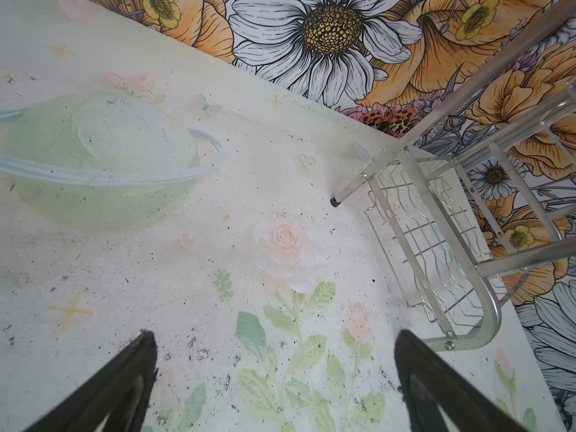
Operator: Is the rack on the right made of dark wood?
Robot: No, it's made of silvery metal tubes and wires.
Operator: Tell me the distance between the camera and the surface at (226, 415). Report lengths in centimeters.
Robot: About 24.0 cm
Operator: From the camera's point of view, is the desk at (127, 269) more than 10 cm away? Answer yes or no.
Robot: Yes
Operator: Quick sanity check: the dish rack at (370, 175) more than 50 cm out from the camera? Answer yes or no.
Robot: No
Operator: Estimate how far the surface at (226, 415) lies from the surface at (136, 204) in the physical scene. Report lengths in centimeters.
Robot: About 23.0 cm
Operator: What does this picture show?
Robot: A pale, flower-printed surface holds a translucent green bowl-like container and a metal wire rack, with bold floral-patterned material along the far edge.
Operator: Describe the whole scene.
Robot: The camera looks at a worn, whitish surface printed with faded roses and leaves and dotted with dark specks. A see-through greenish container is on the left and a metal rack is on the right, while a vivid pattern of orange and white flowers runs behind them. Two dark, blurry gripper fingers reach in from the bottom.
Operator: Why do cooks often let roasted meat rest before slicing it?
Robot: Resting helps the meat keep more of its juices when it's cut.
